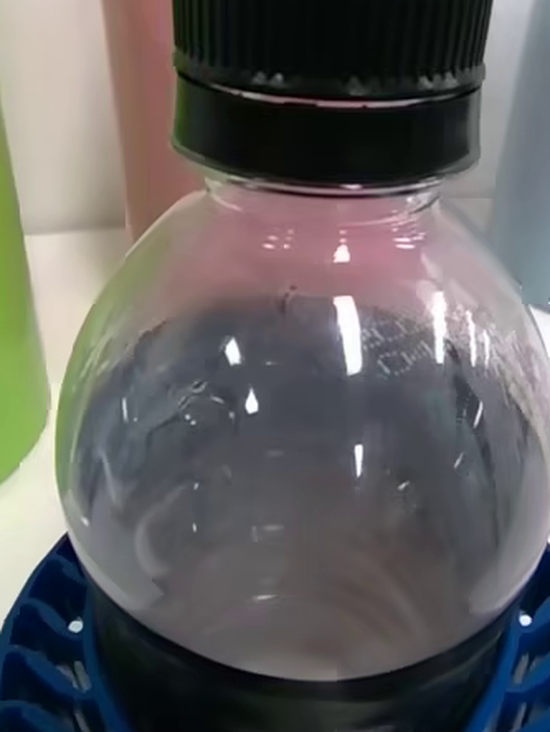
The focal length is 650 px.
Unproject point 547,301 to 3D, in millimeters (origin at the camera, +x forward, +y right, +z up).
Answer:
(387, 167, 40)

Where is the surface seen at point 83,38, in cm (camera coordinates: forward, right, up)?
(38.8, -11.9, 20.2)

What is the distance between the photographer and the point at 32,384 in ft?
0.943

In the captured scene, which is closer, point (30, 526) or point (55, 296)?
point (30, 526)

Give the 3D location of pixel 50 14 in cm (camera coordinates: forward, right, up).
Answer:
(37.6, -13.5, 21.1)

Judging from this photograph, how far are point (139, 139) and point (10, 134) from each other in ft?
0.681

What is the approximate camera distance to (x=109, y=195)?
457mm

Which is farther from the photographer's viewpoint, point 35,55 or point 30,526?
point 35,55

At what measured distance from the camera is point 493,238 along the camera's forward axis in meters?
0.419

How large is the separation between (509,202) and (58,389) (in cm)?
28.4

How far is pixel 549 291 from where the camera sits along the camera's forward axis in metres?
0.384

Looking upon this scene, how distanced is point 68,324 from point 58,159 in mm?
133

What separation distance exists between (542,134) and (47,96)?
1.003 ft

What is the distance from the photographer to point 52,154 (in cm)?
43.0

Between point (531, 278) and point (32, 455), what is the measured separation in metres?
0.296

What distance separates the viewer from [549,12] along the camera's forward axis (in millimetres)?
327

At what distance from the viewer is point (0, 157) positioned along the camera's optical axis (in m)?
0.234

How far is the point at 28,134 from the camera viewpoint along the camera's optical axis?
1.377 ft

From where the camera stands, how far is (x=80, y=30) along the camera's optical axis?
0.385 metres

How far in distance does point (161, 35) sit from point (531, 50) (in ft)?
0.782
